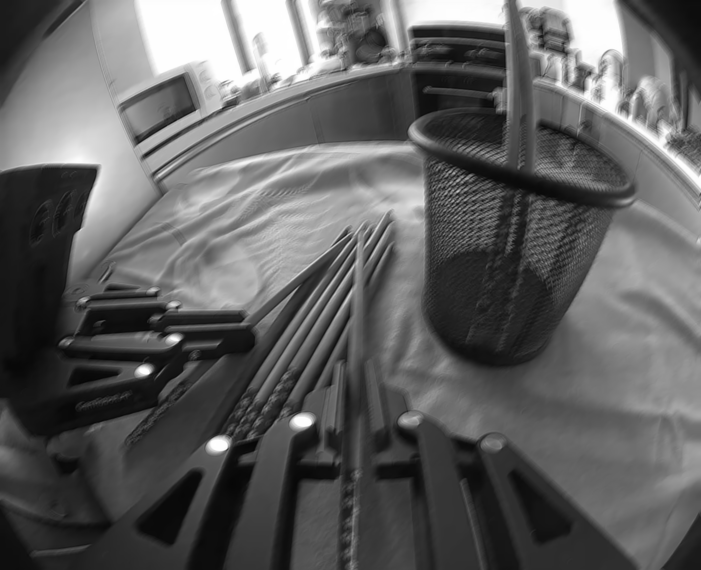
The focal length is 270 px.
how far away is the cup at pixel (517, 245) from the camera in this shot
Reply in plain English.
It's about 6.7 centimetres away.

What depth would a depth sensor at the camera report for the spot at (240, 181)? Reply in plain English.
30.7 centimetres from the camera.

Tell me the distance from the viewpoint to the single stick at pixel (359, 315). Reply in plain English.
Somewhere near 13.6 centimetres.

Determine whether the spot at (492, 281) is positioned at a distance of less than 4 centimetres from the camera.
no

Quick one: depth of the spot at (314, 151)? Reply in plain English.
The camera is 29.2 centimetres from the spot at (314, 151).

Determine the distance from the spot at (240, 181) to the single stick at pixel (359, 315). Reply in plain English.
Just about 28.1 centimetres.

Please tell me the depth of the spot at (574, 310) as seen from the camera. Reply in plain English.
About 12.0 centimetres.

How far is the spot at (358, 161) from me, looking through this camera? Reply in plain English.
The spot at (358, 161) sits about 25.5 centimetres away.

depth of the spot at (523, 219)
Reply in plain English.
It's roughly 6.0 centimetres from the lens.

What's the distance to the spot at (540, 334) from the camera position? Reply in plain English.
Approximately 9.5 centimetres.

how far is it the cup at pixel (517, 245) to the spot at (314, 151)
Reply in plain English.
It's about 29.6 centimetres.

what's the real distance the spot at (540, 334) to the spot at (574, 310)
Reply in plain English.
My estimate is 5.7 centimetres.

